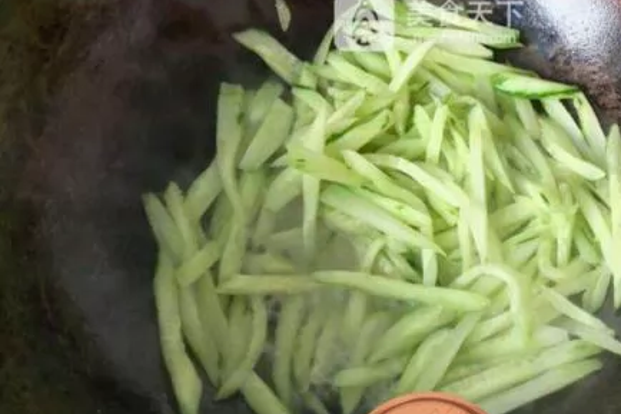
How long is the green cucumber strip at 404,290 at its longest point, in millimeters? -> 78 mm
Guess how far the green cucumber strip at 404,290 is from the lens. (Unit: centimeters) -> 70.4 cm
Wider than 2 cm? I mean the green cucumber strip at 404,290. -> no
